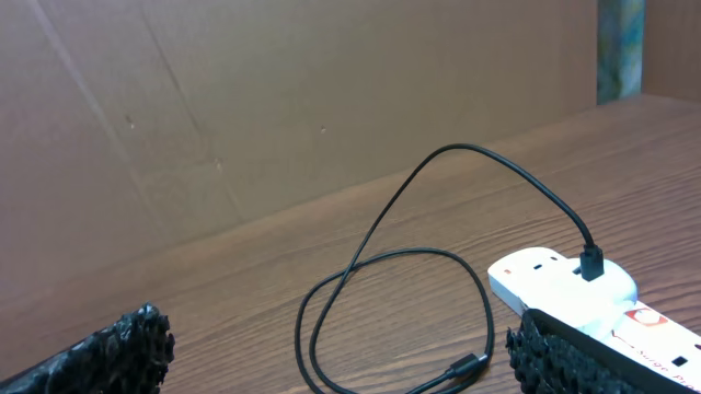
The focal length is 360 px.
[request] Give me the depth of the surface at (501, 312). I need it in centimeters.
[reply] Depth: 30.6 cm.
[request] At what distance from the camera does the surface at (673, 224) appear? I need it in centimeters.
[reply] Maybe 33.3 cm.
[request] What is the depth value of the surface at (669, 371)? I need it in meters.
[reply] Maybe 0.203 m.
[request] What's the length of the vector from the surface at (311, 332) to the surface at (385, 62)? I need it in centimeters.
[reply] Around 42.0 cm.
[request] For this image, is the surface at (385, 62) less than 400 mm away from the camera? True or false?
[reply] False
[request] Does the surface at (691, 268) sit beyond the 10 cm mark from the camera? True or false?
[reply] True
